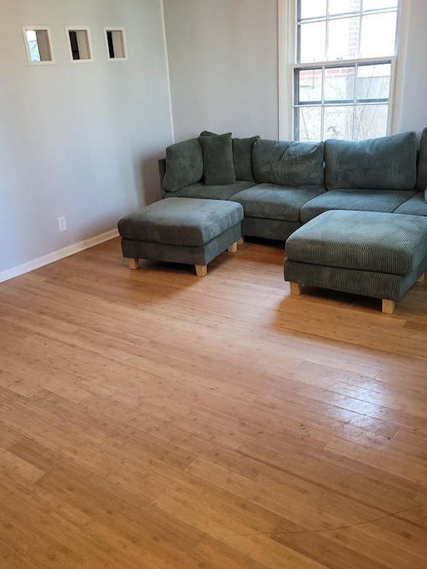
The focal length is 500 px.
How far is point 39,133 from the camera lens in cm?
405

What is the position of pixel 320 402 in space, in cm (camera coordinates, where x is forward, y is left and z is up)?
(227, -49, -54)

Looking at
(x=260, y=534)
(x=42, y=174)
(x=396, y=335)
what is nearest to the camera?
(x=260, y=534)

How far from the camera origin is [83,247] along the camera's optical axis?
4.62 metres

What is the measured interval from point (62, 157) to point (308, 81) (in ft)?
7.57

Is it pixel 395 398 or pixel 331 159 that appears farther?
pixel 331 159

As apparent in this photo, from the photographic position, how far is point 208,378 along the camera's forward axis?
98.4 inches

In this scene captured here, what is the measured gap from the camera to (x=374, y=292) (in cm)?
301

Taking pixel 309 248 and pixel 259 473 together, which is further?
pixel 309 248

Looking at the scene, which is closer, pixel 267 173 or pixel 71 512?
pixel 71 512

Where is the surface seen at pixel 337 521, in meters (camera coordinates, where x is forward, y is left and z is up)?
(1.66, -0.41, -0.80)

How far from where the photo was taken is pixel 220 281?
3.67m

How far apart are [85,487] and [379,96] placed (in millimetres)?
3884

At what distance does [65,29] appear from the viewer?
4.11 metres

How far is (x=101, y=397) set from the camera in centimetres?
240

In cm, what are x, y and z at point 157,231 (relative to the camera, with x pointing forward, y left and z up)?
(373, 42, 39)

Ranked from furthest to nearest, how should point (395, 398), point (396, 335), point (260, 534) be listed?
point (396, 335) → point (395, 398) → point (260, 534)

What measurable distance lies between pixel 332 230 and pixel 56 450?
2.10 m

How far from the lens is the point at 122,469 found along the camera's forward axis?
1.94 metres

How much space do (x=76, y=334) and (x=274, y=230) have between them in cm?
192

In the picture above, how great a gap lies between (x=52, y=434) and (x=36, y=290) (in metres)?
1.80

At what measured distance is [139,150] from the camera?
507 cm

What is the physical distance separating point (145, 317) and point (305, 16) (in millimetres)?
3109
